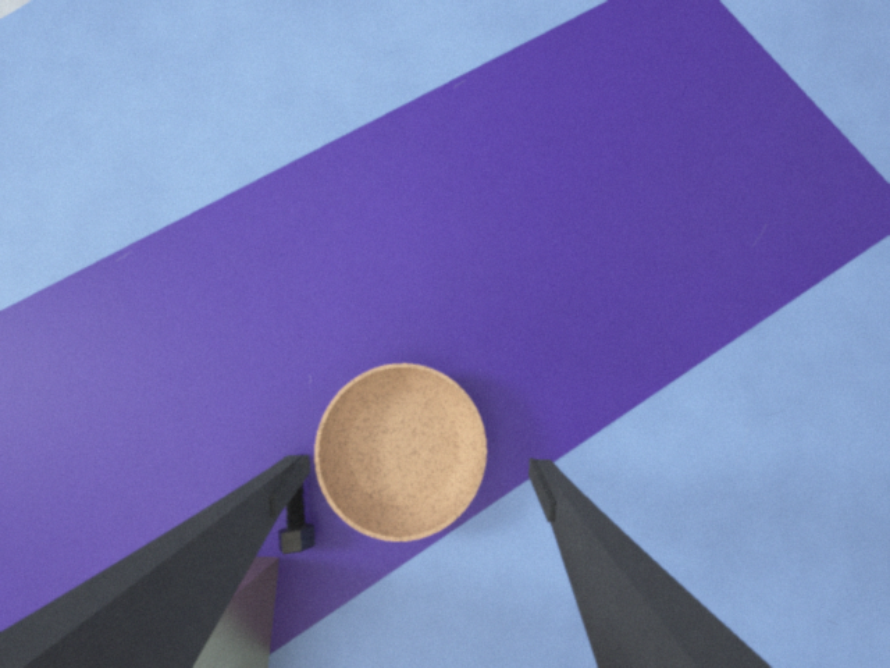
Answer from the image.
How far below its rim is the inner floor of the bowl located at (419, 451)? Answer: 17 mm
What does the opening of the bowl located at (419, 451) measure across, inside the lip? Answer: 80 mm
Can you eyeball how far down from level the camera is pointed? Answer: 78 degrees
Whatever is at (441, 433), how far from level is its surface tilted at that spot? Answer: 0 degrees
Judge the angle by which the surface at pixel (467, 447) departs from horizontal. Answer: 51 degrees
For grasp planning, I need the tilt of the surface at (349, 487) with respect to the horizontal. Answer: 49 degrees
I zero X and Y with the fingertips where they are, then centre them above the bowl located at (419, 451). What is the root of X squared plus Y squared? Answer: 11 mm
